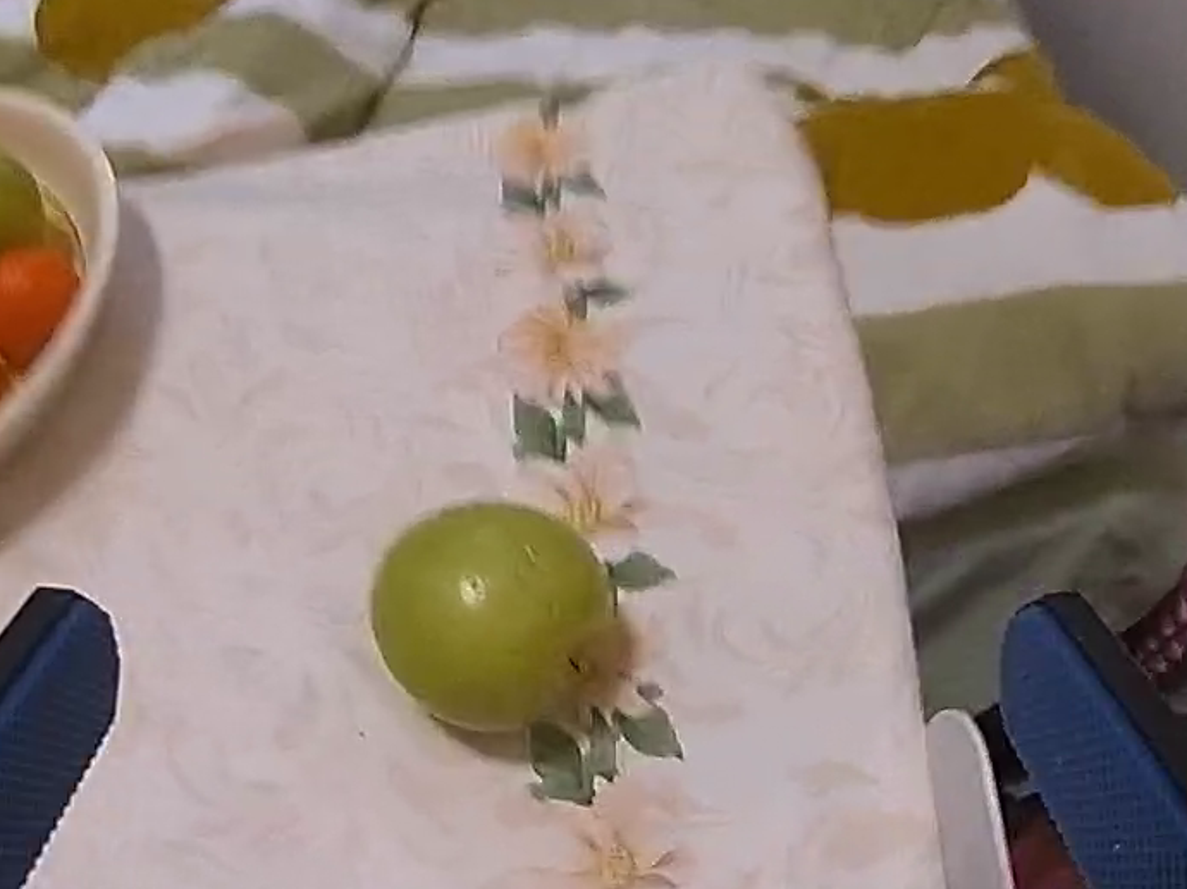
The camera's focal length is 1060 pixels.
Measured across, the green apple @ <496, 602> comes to five centimetres.
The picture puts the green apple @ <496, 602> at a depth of twenty-two centimetres.
